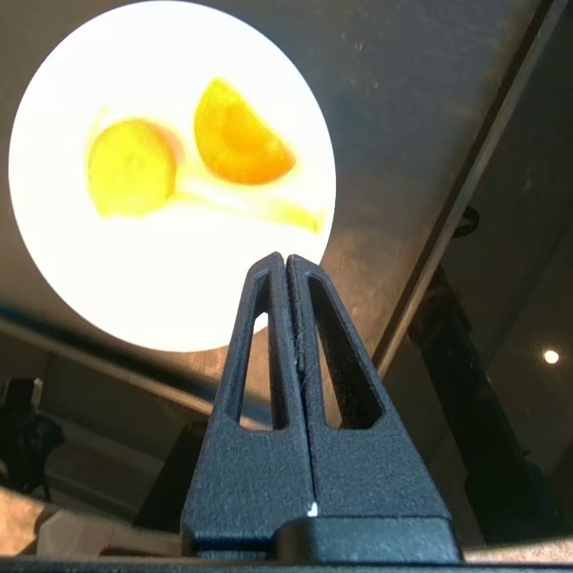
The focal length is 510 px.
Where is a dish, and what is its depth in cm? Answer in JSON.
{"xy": [159, 282], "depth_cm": 20.9}
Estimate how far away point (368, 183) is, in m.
0.215
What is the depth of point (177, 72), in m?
0.199
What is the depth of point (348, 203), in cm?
21.9
